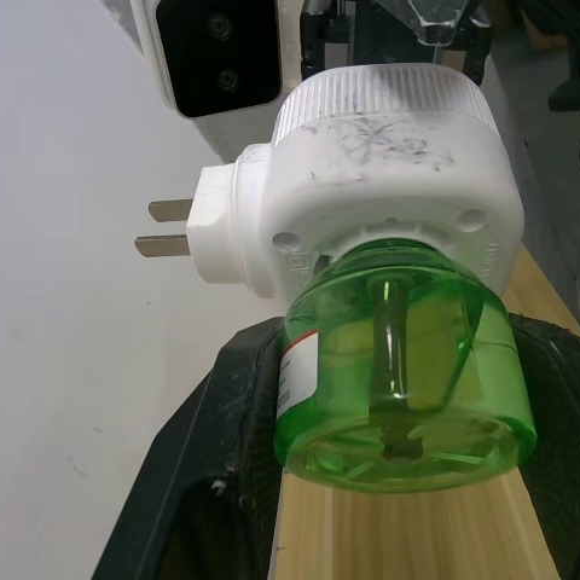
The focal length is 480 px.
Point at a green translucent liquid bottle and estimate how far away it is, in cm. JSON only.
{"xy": [404, 398], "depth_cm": 6.1}
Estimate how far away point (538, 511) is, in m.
0.076
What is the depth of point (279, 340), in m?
0.079
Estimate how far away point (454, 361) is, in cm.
6.6
